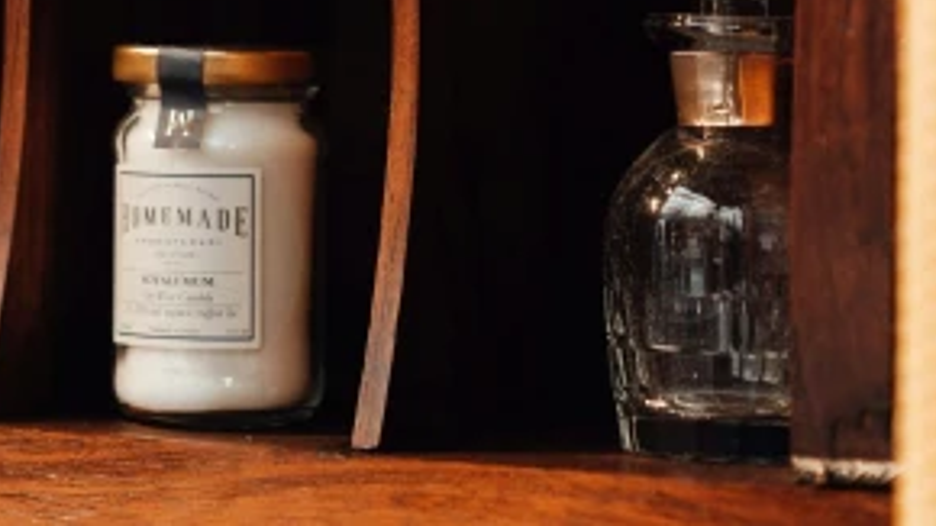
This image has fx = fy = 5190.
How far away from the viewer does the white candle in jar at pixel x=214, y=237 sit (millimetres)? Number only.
1486
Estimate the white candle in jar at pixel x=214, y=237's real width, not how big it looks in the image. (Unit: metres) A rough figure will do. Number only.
0.06
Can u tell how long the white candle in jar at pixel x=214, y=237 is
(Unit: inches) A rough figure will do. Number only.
4
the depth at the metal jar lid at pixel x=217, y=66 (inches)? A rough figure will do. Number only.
59
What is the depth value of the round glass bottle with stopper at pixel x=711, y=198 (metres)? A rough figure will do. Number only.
1.46
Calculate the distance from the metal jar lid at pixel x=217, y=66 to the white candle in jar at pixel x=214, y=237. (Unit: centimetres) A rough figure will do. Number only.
5
